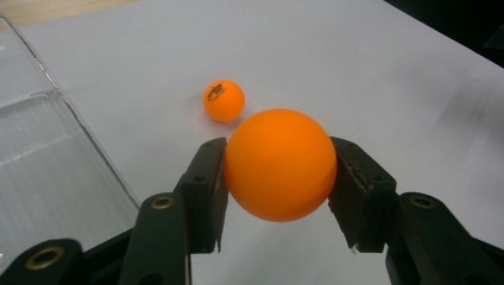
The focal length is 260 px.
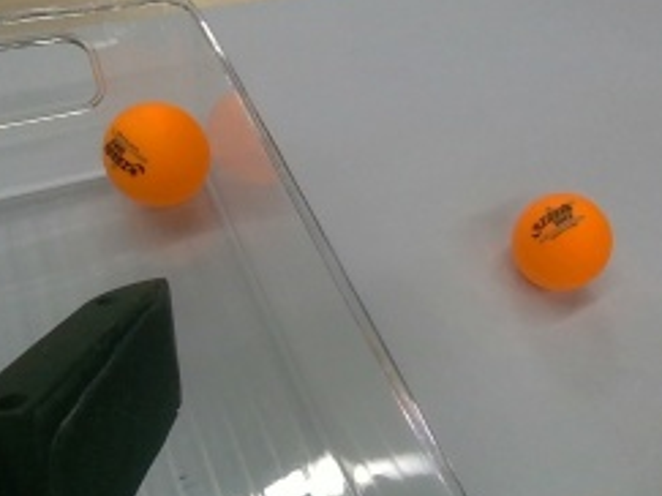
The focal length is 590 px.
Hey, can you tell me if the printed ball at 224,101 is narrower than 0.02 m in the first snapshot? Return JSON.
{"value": false}
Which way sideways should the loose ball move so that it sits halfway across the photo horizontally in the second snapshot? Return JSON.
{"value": "left"}
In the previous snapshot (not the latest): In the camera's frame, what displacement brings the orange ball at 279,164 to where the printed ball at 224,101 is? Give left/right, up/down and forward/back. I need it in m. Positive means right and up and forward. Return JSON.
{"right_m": -0.03, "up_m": 0.04, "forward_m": 0.16}
